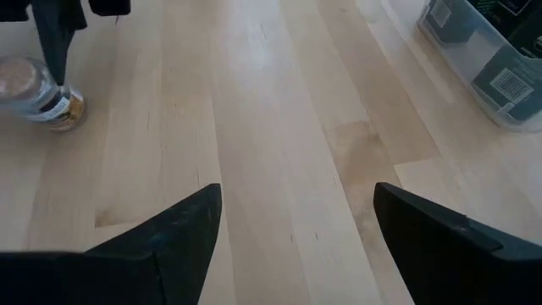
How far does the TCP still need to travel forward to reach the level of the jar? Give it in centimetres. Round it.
approx. 10 centimeters

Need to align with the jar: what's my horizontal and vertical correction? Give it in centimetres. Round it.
left: 18 centimeters and up: 2 centimeters

